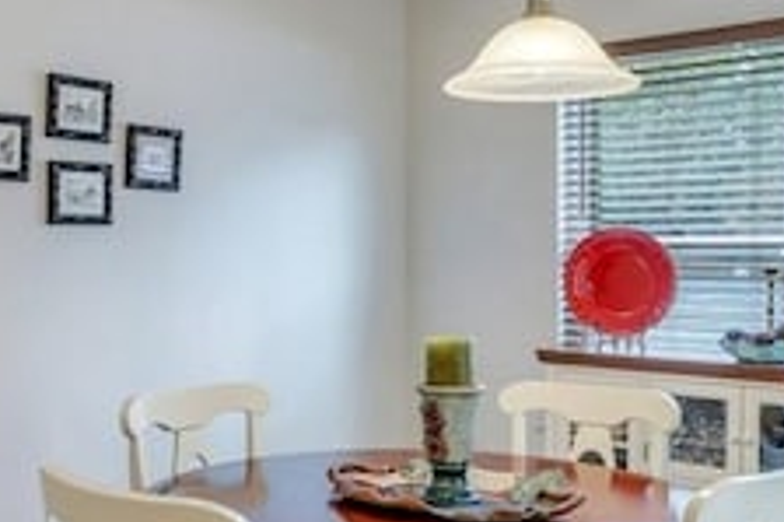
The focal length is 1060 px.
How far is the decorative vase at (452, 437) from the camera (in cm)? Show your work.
Opposite edges: (450, 386), (443, 505)
Actual span ≈ 23.2 cm
Span in the image = √((450 − 443)² + (505 − 386)²) = 119 px
Distance from the camera = focal length × actual span ÷ span in the image = 1060 × 23.2 ÷ 119 = 206.7 cm
